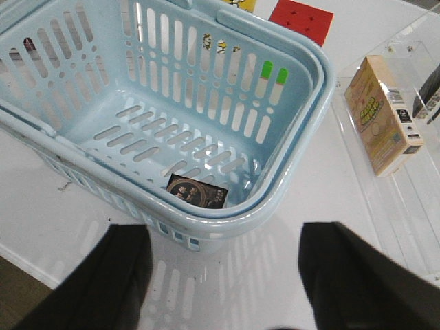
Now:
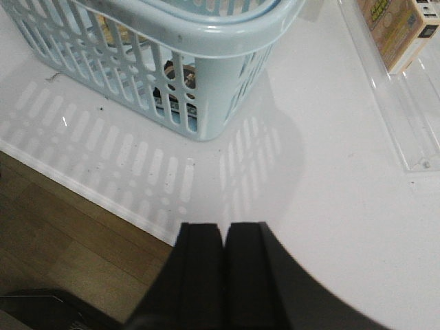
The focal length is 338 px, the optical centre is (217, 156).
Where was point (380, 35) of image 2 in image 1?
[369, 140]
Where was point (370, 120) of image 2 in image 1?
[360, 226]
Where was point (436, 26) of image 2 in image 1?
[419, 146]
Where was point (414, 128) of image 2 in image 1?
[402, 234]
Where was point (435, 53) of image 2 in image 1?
[421, 153]
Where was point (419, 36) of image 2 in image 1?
[404, 152]
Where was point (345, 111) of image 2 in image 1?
[337, 216]
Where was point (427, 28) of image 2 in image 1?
[410, 148]
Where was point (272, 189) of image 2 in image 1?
[269, 303]
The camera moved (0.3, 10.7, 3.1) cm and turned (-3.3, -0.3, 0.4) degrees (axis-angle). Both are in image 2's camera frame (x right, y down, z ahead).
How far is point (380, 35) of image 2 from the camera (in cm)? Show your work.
Same point in image 1: (369, 140)
Lens distortion: small
Without the rotation = (369, 140) rotated by (3.3, 0.3, -0.4) degrees = (372, 119)
Disparity in y = 119 − 35 = 84 px
Pixels from centre = 119 − 156 = -37 px
Depth = (focal length × move down − pixels from centre × move ahead) ÷ disparity = (338 × 10.7 − (-37) × 3.1) ÷ 84 = (3616.6 − (-114.7)) ÷ 84 = 3731.3 ÷ 84 = 44.4 cm
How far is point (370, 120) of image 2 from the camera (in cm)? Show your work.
Same point in image 1: (360, 226)
Lens distortion: small
Without the rotation = (360, 226) rotated by (3.3, 0.3, -0.4) degrees = (361, 205)
Disparity in y = 205 − 120 = 85 px
Pixels from centre = 205 − 156 = 49 px
Depth = (focal length × move down − pixels from centre × move ahead) ÷ disparity = (338 × 10.7 − 49 × 3.1) ÷ 85 = (3616.6 − 151.9) ÷ 85 = 3464.7 ÷ 85 = 40.8 cm
